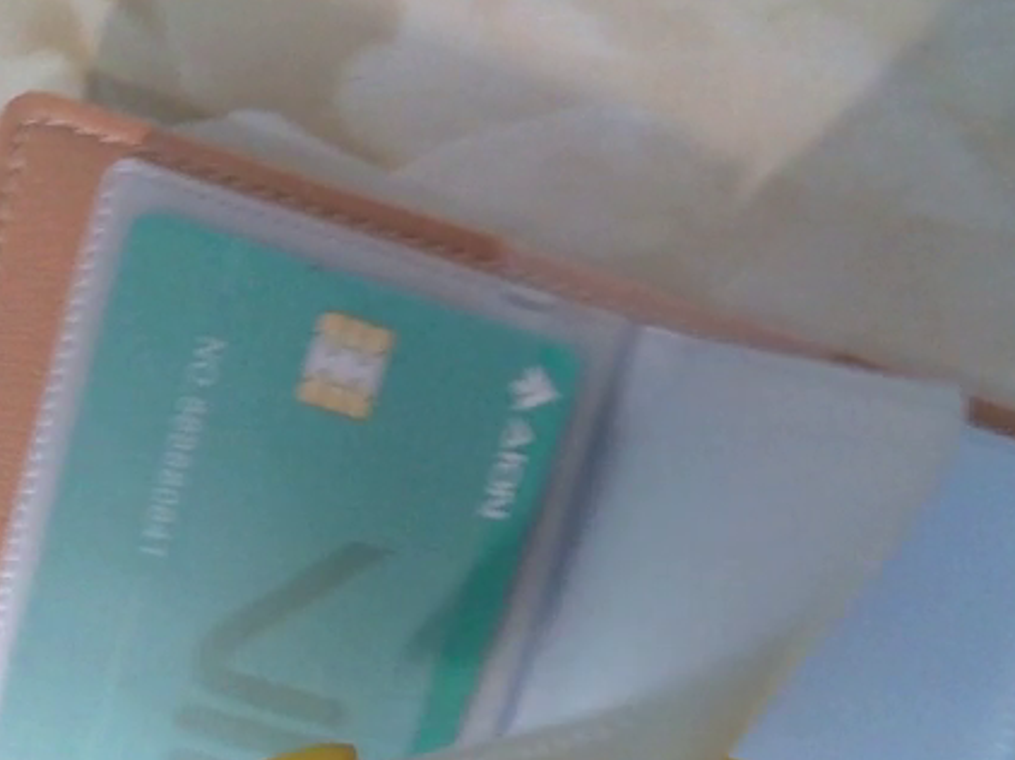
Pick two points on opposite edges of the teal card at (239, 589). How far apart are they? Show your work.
Actual size ≈ 5.4 cm
Edges: (44, 529), (483, 666)
Size in the image = sqrt((483 - 44)^2 + (666 - 529)^2) = 460 px
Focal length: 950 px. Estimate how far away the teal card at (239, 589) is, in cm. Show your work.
Distance from the camera = focal length * actual size / size in the image = 950 * 5.4 / 460 = 11.2 cm
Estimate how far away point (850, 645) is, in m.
0.119
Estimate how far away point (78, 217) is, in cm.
11.0
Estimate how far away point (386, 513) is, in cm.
11.2
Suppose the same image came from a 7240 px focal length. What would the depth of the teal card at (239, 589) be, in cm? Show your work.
Distance from the camera = focal length * actual size / size in the image = 7240 * 5.4 / 460 = 85.0 cm
